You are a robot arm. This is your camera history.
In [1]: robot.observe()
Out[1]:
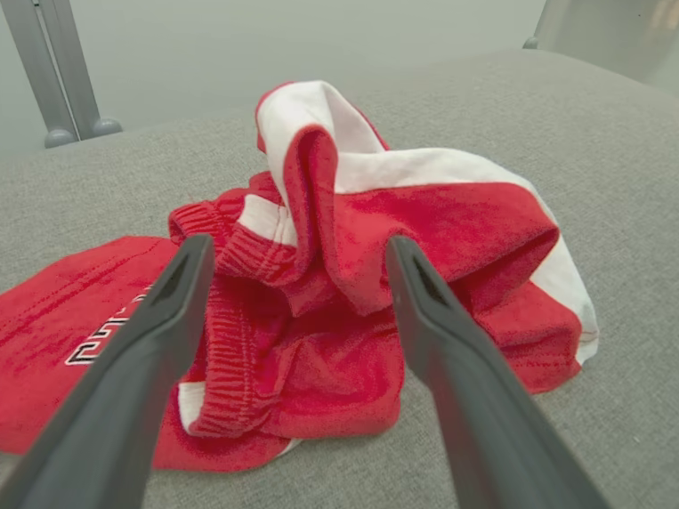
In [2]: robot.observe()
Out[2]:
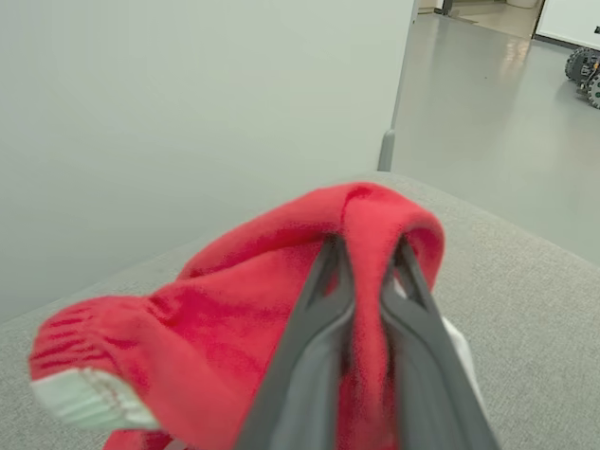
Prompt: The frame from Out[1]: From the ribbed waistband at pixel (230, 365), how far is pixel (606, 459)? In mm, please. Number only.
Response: 160

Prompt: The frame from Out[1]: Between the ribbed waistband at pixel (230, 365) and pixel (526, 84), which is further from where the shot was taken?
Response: pixel (526, 84)

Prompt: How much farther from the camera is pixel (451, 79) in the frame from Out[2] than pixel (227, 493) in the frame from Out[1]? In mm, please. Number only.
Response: 2493

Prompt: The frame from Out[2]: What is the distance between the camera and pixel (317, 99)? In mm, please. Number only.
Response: 910

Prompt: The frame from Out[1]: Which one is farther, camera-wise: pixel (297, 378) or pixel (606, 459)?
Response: pixel (606, 459)

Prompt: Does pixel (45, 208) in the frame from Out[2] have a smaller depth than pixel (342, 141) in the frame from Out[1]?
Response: No

